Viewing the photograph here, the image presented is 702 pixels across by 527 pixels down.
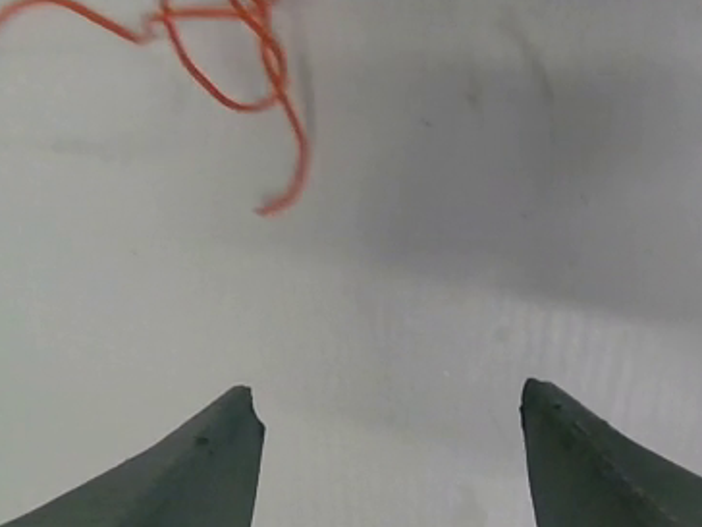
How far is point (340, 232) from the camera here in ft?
0.644

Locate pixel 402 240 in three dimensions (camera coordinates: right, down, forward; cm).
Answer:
(1.3, -0.6, 19.1)

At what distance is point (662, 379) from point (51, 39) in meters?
0.181

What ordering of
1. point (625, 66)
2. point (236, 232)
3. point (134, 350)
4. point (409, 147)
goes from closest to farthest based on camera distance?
point (625, 66) < point (409, 147) < point (236, 232) < point (134, 350)

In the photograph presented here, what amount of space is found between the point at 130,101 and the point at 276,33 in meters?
0.046

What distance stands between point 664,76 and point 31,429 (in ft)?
0.726

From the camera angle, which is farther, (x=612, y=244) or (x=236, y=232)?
(x=236, y=232)

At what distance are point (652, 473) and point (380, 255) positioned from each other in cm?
11.0

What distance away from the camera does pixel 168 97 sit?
0.201 metres

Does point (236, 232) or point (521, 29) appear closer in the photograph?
point (521, 29)

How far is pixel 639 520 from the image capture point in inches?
3.08

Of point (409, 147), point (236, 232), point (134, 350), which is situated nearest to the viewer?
point (409, 147)

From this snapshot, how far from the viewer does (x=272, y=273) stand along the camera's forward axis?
0.678 feet

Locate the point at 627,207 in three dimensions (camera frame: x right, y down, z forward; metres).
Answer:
(0.064, -0.013, 0.170)

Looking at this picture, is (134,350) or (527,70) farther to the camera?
(134,350)

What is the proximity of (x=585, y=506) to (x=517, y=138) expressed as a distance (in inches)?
3.84

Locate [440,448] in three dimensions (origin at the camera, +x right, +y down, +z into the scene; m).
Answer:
(0.025, 0.052, 0.206)

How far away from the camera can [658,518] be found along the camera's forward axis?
7.8cm

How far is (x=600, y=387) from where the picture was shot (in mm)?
185

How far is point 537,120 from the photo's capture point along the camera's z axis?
17.2cm

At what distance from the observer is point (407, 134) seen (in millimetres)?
183

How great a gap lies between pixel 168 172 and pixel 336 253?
5.1 centimetres

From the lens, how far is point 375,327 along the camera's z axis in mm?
201
